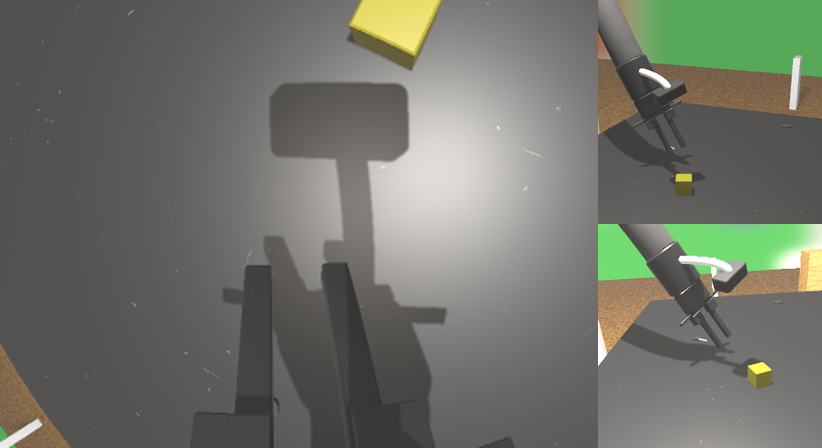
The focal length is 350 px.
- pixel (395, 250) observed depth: 17.5 cm.
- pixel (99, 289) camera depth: 24.4 cm.
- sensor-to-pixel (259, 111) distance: 17.8 cm.
